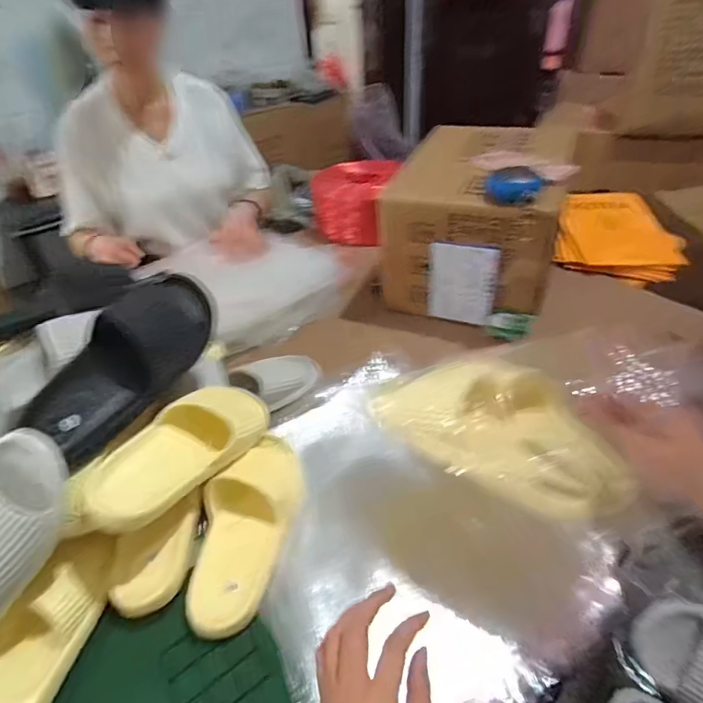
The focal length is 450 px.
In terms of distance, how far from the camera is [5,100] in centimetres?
174.7

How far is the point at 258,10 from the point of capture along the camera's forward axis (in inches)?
79.39

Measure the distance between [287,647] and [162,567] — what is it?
0.166 meters

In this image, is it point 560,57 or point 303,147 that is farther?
point 560,57

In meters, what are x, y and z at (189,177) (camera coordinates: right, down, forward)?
(-0.375, -0.404, 1.039)

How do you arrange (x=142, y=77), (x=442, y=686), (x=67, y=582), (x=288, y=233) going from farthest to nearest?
(x=288, y=233), (x=142, y=77), (x=67, y=582), (x=442, y=686)

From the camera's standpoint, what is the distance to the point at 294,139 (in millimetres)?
2026

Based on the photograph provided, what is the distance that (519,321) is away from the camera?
29.52 inches

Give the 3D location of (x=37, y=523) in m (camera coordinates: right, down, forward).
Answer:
(-0.292, 0.160, 0.417)

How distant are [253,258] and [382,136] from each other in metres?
1.839

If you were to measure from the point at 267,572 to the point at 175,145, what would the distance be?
35.71 inches

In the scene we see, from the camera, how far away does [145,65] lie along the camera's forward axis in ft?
2.898

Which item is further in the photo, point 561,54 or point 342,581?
point 561,54

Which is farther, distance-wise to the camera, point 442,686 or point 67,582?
point 67,582

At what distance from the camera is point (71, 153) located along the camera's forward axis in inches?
37.85

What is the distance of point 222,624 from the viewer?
0.468 meters

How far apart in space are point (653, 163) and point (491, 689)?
5.232 feet

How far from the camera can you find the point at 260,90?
206.8 cm

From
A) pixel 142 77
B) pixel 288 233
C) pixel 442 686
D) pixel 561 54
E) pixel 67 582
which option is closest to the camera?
pixel 442 686

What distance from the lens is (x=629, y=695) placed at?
1.686 ft

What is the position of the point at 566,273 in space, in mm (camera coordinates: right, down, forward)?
(444, -162, 927)

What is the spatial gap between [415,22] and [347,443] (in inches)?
100.82

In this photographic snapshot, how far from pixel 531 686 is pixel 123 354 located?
533 millimetres
